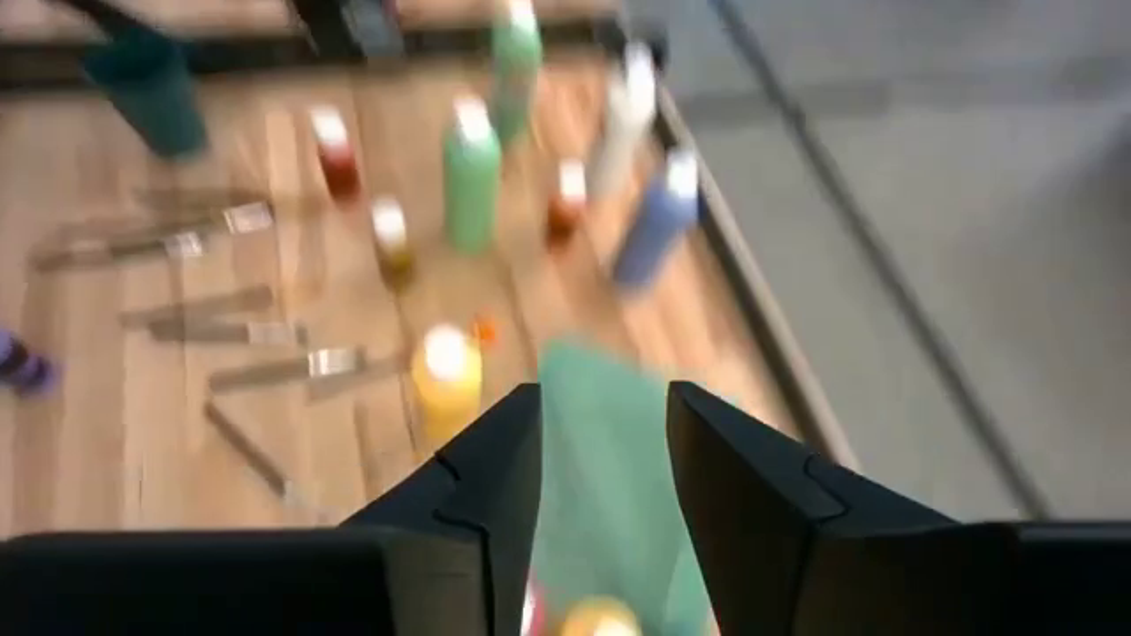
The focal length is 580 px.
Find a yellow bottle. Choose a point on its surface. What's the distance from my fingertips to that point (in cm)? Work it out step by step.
Where the fingertips would meet: pixel (618, 414), depth: about 10.9 cm
Yellow bottle: pixel (446, 371), depth: about 36.9 cm
Ahead = object depth - fingertip depth = 36.9 - 10.9 = 26.0 cm
Right of the fingertips: about -8.5 cm
Down from the fingertips: about 1.7 cm
Total distance = sqrt(ahead^2 + right^2 + down^2) = sqrt(26.0^2 + (-8.5)^2 + 1.7^2) = 27.4 cm
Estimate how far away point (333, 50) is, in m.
0.68
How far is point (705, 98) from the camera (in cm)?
213.9
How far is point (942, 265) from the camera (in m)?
1.94
